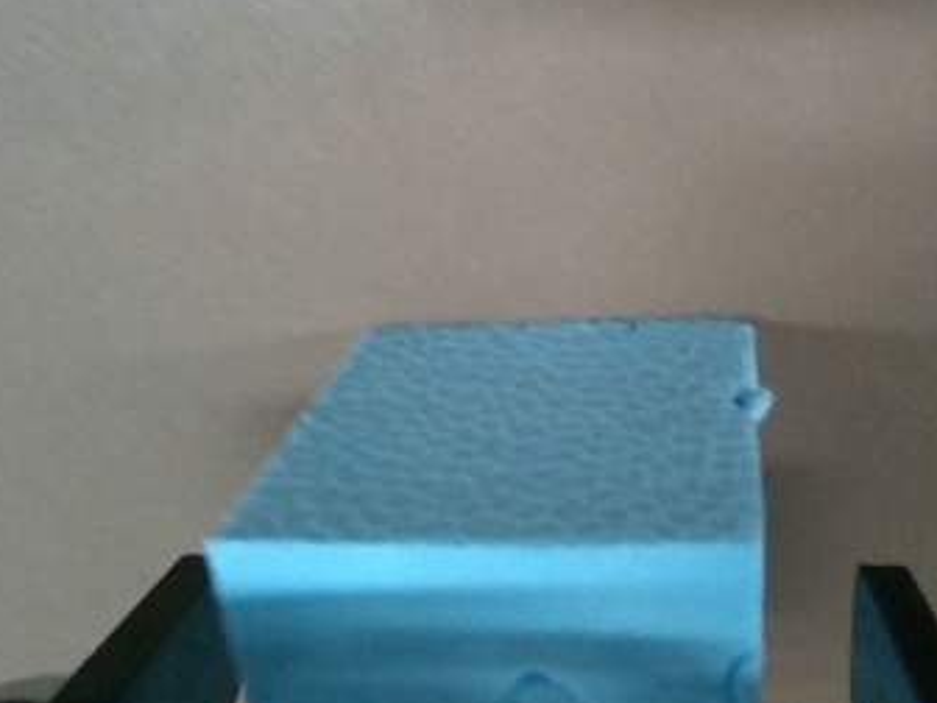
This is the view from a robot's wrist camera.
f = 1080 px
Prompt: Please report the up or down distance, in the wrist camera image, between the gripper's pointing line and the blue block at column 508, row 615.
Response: Up: 2.9 cm

